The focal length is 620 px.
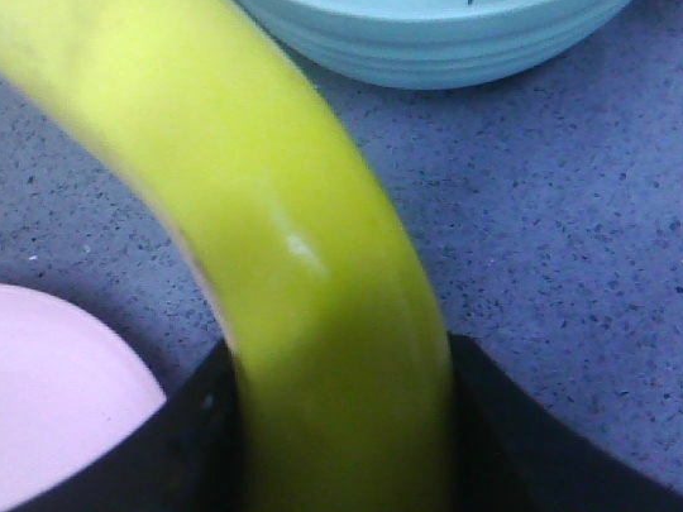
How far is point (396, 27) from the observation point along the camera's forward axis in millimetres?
174

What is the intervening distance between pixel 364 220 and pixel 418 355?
2.1 cm

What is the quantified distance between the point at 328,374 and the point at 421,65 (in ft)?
0.444

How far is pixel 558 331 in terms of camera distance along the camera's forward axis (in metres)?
0.229

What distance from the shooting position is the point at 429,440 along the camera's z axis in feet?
0.308

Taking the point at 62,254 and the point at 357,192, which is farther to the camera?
the point at 62,254

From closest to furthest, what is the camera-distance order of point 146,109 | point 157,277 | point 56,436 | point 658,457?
point 146,109 → point 658,457 → point 56,436 → point 157,277

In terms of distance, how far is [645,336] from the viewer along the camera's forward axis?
0.225 m

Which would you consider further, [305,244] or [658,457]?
[658,457]

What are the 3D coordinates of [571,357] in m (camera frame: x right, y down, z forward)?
(0.082, 0.036, 0.226)

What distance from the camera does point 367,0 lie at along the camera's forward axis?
0.918 ft

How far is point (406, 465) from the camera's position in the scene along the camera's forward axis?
0.092 m

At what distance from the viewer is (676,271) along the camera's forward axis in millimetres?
231

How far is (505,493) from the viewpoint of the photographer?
74mm

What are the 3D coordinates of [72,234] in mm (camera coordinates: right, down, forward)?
(-113, -9, 264)

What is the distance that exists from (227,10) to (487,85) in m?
0.190

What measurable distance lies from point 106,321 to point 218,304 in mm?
174

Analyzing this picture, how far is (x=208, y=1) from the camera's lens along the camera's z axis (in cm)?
9.2

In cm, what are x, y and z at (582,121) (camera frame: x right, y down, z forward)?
(9.8, -5.5, 25.4)

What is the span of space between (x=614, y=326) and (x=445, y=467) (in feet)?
0.508

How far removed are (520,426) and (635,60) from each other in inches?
9.05

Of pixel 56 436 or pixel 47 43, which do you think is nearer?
pixel 47 43

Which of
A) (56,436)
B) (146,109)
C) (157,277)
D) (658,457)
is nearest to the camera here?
(146,109)
